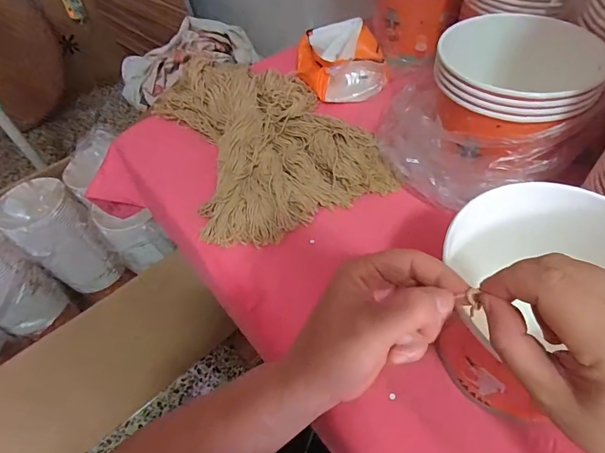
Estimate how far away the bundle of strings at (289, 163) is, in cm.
53.3
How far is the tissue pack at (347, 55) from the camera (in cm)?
61.2
